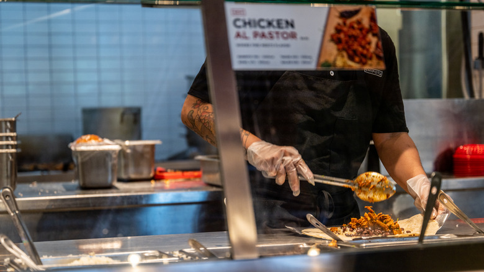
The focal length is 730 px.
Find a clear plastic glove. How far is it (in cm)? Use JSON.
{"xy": [280, 163], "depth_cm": 162.9}
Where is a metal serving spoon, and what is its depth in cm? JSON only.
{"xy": [360, 185], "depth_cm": 171.8}
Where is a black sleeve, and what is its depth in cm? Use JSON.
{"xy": [389, 93], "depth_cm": 177.4}
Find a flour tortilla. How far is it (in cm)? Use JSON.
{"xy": [404, 224], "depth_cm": 172.5}
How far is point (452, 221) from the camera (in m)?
1.743
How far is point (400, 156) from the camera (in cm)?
193.2
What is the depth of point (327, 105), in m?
1.790
